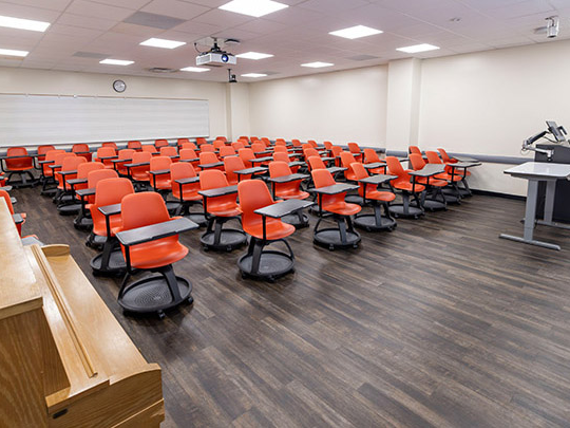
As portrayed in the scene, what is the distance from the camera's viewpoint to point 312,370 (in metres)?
2.52

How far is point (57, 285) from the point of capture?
48.2 inches

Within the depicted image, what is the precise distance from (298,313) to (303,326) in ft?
0.68

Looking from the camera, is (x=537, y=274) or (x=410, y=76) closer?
(x=537, y=274)

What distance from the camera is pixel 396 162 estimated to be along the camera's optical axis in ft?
21.7

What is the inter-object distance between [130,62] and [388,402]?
29.1 feet

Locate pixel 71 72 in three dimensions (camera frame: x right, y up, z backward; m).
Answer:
(-5.61, 3.71, -10.02)

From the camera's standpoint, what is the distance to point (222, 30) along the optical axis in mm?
5567

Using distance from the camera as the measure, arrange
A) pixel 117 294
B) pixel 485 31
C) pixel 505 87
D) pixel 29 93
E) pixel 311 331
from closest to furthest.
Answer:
pixel 311 331 < pixel 117 294 < pixel 485 31 < pixel 505 87 < pixel 29 93

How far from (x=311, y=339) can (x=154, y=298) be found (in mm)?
1497

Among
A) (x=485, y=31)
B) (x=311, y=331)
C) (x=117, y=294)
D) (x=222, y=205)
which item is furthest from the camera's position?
(x=485, y=31)

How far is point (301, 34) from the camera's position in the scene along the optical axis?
5.88 m

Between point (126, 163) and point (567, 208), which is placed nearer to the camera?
point (567, 208)

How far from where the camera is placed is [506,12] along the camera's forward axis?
4.77 metres

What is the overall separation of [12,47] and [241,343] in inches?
281

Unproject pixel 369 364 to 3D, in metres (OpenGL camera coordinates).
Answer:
(0.57, -1.01, -2.58)

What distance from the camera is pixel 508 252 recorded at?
4.66 m

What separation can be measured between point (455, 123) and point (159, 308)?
746 centimetres

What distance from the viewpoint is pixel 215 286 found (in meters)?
3.74

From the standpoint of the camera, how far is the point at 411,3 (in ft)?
14.4

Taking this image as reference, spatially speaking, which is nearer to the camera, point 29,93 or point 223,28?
point 223,28

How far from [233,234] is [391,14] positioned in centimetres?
351

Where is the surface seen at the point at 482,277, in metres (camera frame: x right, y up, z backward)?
(2.04, -0.65, -3.94)
